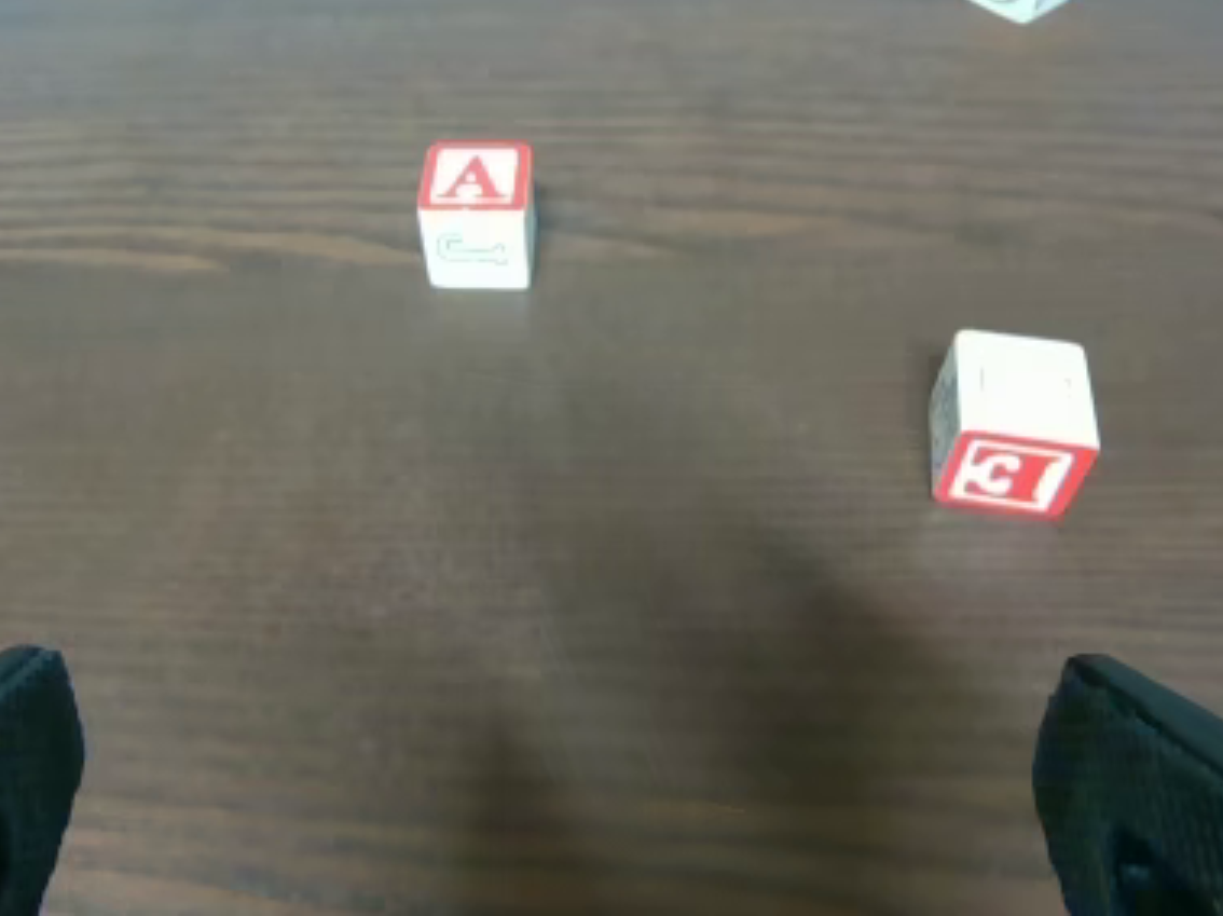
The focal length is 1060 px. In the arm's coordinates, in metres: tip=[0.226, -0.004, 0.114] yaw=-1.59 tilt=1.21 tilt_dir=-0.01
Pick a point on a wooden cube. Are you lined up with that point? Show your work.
Wooden cube: at (1011, 399)
Where the gripper would land if it went straight down: below the image
Offset right in the image ≈ 0.102 m
Offset up in the image ≈ 0.111 m
Image right, in the arm's axes = (cos(yaw), sin(yaw)) = (cos(-1.59), sin(-1.59)) = (-0.019, -1.000)
Image up, in the arm's axes = (-sin(yaw), cos(yaw)) = (1.000, -0.019)
Move = offset right · image right + offset up · image up = 0.102 · (-0.019, -1.000) + 0.111 · (1.000, -0.019) = (0.109, -0.104) m
Goal = tip + move = (0.226, -0.004) + (0.109, -0.104) = (0.335, -0.108) m
Distance to move = √(0.109² + (-0.104)²) = 0.151 m
Lined up (within 0.02 m)? 0.151 ≥ 0.02, so no
